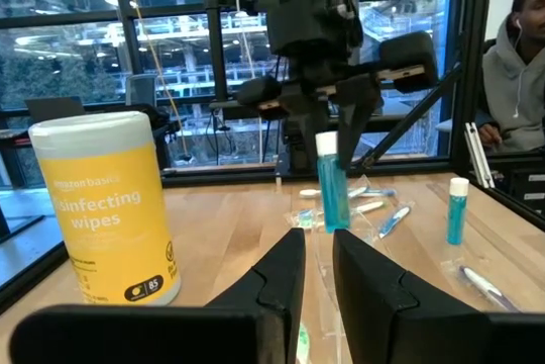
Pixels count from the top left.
Input: From this camera angle, which side of the bottle at 334,185 should you avoid searching to find the yellow cylindrical canister: left or right?
Output: right
Input: Someone faces the lens and wants the yellow cylindrical canister. Starting from the bottle at 334,185, which way should they reach, their left or right?
Output: right
